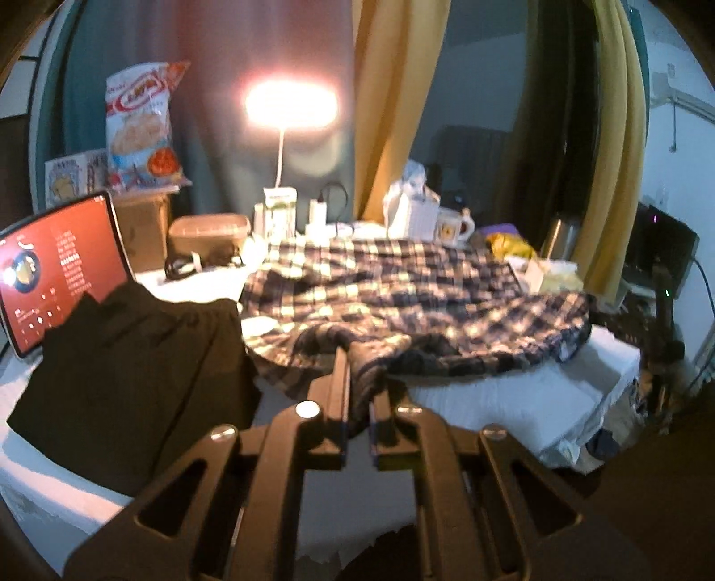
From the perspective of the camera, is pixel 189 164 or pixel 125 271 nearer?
pixel 125 271

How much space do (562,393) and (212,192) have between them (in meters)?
0.74

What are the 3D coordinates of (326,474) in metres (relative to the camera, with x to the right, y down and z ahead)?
(-0.023, 0.152, 0.189)

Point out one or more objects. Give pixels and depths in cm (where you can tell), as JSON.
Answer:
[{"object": "black garment", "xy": [133, 371], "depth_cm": 21.4}, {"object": "white-covered table", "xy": [513, 397], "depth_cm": 26.4}, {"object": "plaid pants", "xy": [402, 294]}, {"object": "red-screen tablet", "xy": [58, 272]}]

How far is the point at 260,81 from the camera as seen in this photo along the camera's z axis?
1.315 feet

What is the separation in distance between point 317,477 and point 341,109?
57.9cm

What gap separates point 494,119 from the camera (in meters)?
0.89

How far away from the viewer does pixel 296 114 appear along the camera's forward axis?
0.42 meters

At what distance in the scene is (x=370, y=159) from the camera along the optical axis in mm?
589

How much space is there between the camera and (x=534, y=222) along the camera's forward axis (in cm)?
108.3

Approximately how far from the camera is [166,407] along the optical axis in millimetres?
197

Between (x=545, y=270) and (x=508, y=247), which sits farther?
(x=508, y=247)

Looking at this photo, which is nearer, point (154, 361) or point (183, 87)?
point (154, 361)

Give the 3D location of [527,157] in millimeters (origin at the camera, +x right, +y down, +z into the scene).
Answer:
(813, -628, 1000)

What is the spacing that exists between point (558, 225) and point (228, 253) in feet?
2.43

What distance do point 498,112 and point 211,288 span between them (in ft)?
4.01

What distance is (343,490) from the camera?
179 millimetres

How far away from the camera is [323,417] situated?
7.6 centimetres
